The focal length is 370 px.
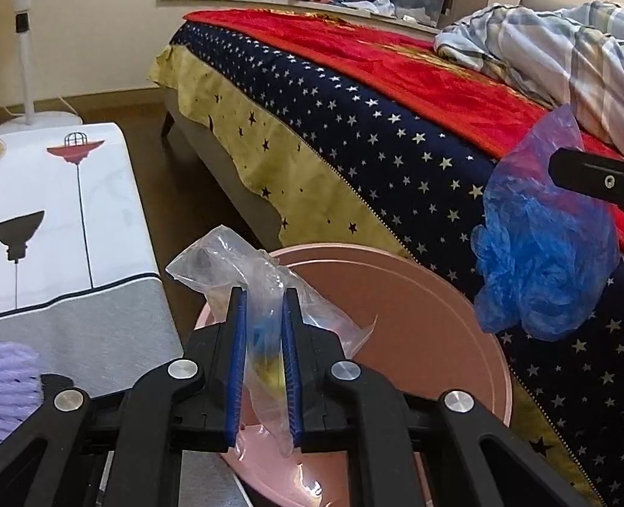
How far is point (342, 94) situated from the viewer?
0.397 m

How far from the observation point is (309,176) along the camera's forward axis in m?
0.449

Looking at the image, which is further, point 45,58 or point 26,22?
point 45,58

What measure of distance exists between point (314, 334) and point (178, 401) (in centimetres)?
4.0

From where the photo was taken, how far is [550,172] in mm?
150

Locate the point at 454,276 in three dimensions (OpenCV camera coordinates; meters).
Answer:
(0.132, 0.023, 0.326)

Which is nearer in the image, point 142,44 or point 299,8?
point 142,44

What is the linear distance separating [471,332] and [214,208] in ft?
2.624

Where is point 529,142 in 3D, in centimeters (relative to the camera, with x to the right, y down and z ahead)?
(11.5, -5.3, 16.3)

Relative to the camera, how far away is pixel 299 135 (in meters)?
0.463

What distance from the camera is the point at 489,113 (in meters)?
0.350

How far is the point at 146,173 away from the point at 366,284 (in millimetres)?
904

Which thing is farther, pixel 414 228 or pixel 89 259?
pixel 414 228

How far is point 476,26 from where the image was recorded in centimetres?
81.4

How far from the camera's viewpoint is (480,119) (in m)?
0.332

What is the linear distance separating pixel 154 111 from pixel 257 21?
0.854 metres

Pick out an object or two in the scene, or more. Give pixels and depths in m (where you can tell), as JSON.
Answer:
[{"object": "cloth-covered table", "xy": [36, 199], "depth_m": 0.298}, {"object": "round pink plastic basin", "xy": [445, 325], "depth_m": 0.331}, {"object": "crumpled clear plastic bag", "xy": [259, 289]}]

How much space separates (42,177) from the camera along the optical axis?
1.067ft
